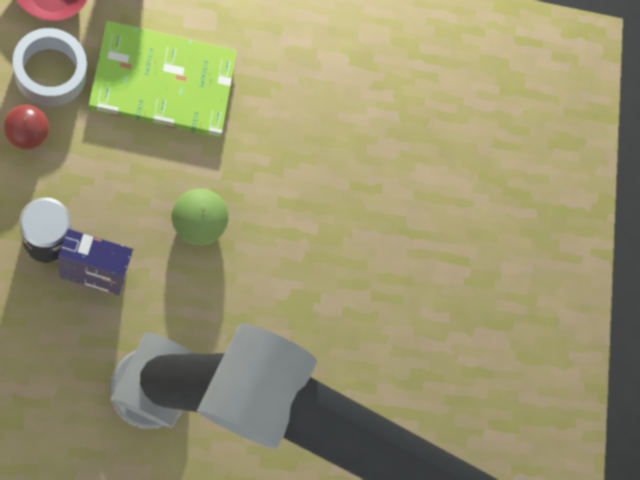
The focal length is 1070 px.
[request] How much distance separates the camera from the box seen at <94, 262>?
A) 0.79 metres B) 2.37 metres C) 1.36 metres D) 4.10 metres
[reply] C
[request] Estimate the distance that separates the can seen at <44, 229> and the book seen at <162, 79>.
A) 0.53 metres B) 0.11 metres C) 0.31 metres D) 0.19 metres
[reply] C
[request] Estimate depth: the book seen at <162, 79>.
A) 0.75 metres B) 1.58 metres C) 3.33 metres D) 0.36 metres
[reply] B
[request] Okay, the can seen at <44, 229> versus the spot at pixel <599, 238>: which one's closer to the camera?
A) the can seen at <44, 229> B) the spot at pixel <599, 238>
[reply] A
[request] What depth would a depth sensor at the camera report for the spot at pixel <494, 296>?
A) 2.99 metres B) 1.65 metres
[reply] B
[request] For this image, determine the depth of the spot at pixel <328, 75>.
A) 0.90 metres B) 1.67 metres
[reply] B
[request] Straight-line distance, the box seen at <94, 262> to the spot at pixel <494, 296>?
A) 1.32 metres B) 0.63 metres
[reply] B
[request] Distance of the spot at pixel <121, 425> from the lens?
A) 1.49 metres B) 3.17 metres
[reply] A
